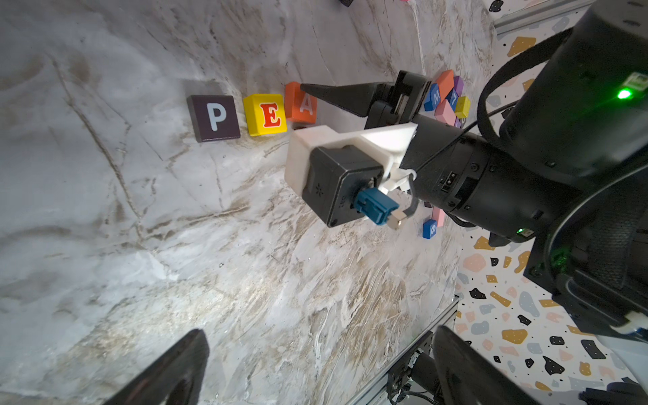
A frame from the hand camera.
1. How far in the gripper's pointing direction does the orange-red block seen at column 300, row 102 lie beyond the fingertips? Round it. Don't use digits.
six inches
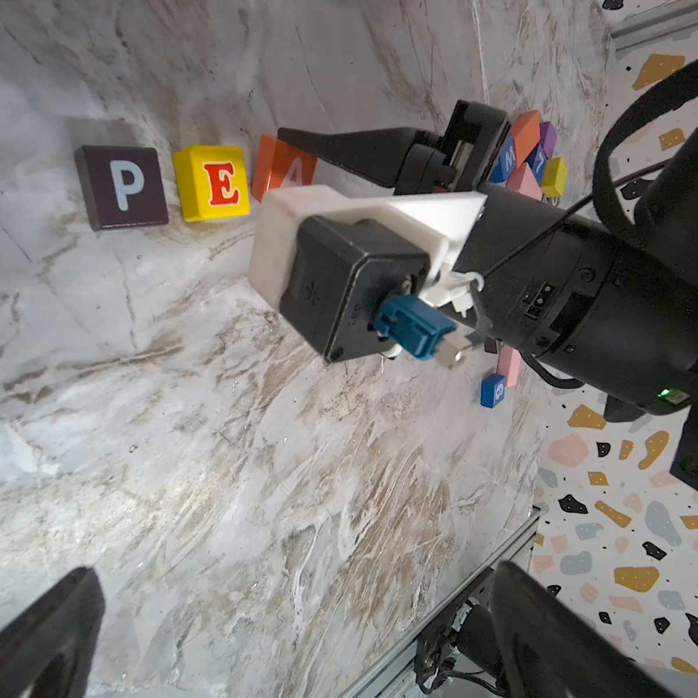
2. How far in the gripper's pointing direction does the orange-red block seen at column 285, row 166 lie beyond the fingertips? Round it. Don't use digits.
six inches
